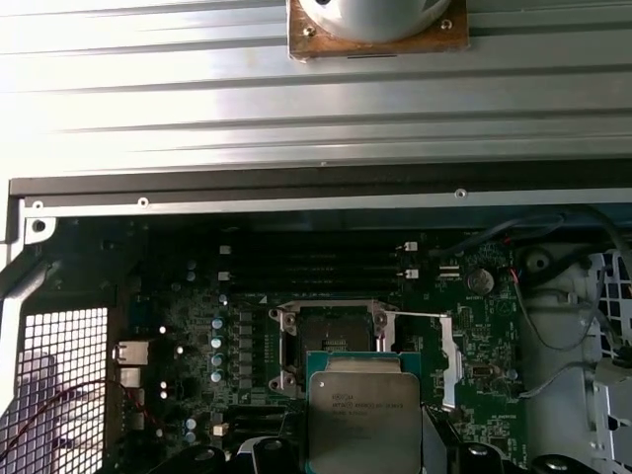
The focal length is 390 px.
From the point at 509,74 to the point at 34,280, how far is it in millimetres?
377

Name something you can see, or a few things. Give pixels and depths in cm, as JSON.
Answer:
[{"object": "cpu", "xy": [361, 420], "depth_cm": 15.3}]

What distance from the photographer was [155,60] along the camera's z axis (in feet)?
1.18

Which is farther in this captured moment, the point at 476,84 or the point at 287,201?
the point at 476,84

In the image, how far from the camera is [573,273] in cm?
31.8

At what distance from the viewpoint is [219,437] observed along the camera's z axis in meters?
0.29

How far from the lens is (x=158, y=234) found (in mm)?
321

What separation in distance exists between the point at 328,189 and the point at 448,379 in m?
0.16

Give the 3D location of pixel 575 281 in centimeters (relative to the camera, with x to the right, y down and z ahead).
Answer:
(21.1, 3.4, 31.7)

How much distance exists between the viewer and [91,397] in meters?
0.27

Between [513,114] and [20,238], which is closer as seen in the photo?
[20,238]

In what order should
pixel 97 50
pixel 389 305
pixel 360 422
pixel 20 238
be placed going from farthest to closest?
pixel 97 50, pixel 389 305, pixel 20 238, pixel 360 422

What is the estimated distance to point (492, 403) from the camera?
0.964ft

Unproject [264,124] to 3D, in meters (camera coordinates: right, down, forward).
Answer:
(-0.046, -0.103, 0.347)

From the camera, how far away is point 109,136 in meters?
0.36

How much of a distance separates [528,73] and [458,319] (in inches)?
8.72

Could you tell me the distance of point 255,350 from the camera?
309 mm

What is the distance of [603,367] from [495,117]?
0.21 meters
